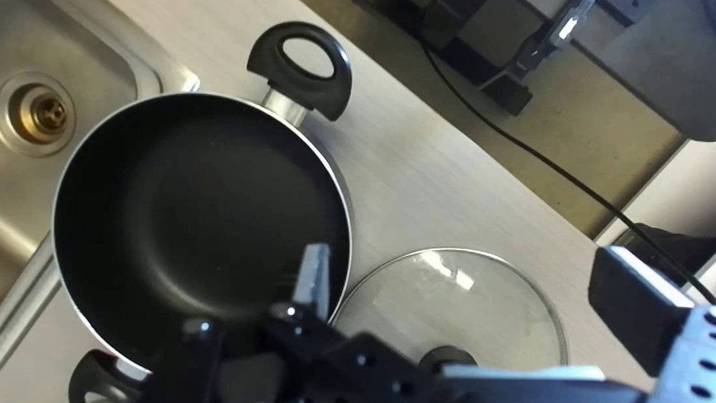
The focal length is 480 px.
- point 628,112 camera depth: 136.4cm.
- estimated 3D distance, point 1,243 to point 611,73: 79.0cm.
- farther from lens, point 1,243 or point 611,73: Point 1,243.
